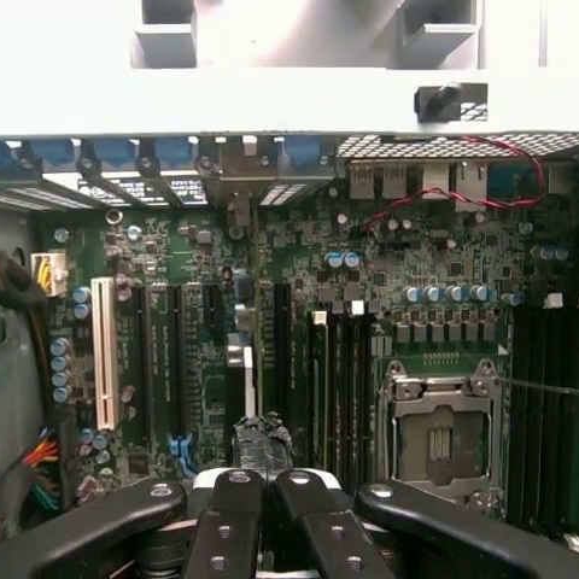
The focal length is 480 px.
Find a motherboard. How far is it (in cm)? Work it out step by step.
Pixel: (315, 314)
Endpoints: (51, 333), (514, 351)
Size in pixels = sqrt((514 - 51)^2 + (351 - 333)^2) = 463 px
Physical size: about 27.5 cm
Depth = focal length * physical size / size in pixels = 480 * 27.5 / 463 = 28.5 cm
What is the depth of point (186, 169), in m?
0.165
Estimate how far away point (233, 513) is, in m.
0.093
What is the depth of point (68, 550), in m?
0.080
